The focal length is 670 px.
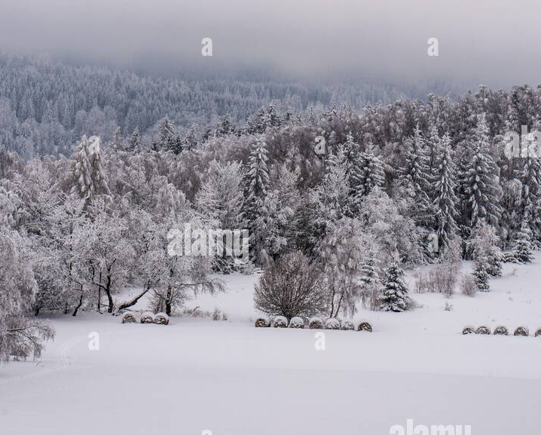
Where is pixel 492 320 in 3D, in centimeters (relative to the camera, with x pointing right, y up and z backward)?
(1219, -571, -3797)

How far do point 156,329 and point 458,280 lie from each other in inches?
939

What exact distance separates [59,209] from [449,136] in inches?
1628

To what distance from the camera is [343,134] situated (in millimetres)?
76033

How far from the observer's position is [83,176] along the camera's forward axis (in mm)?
49746

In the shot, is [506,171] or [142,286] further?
[506,171]

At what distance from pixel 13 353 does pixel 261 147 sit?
143 feet

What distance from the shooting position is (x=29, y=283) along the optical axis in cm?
2110

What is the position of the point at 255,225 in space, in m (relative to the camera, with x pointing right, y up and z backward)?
(-1.31, -0.75, -58.72)

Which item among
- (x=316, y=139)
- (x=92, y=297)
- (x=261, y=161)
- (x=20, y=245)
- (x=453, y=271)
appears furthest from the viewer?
(x=316, y=139)

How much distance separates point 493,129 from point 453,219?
20.5 m

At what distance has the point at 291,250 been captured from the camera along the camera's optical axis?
5723 centimetres

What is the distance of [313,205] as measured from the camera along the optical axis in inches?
2385

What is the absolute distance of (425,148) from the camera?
211ft

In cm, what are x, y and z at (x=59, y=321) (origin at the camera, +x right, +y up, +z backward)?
(-1224, -601, -3779)

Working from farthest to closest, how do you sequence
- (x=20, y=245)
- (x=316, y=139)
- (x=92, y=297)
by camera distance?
(x=316, y=139)
(x=92, y=297)
(x=20, y=245)

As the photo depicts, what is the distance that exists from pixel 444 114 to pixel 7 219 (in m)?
62.3

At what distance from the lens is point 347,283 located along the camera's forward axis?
4003cm

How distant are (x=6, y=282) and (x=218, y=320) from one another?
20276 millimetres

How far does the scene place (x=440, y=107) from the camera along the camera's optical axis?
3180 inches

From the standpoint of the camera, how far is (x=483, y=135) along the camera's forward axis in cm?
6381

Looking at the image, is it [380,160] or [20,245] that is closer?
[20,245]

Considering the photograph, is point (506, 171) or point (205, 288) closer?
point (205, 288)
